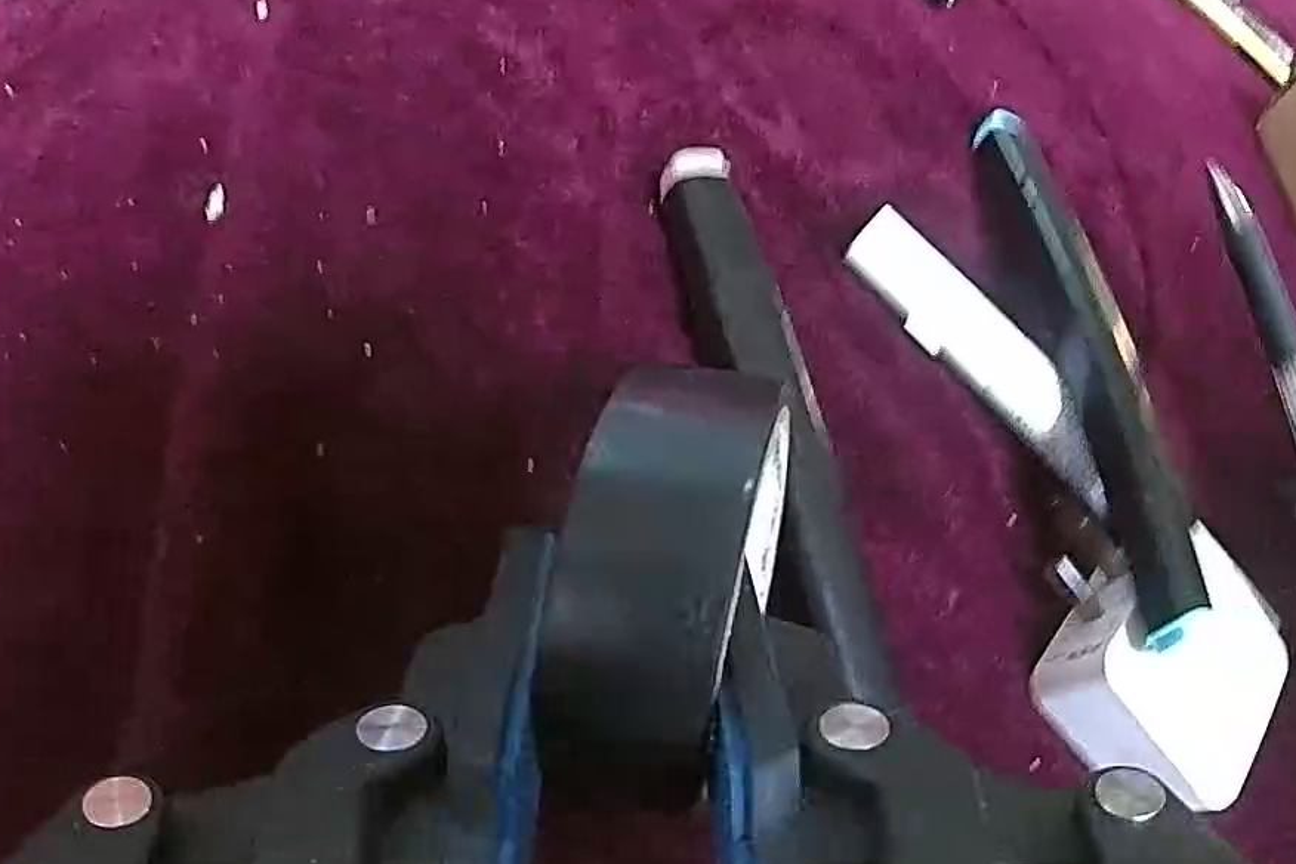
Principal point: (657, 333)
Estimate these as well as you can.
<question>position of the black tape roll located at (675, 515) wrt camera, x right, y down, z forward, units centimetres?</question>
<answer>(0.6, 2.1, 9.2)</answer>
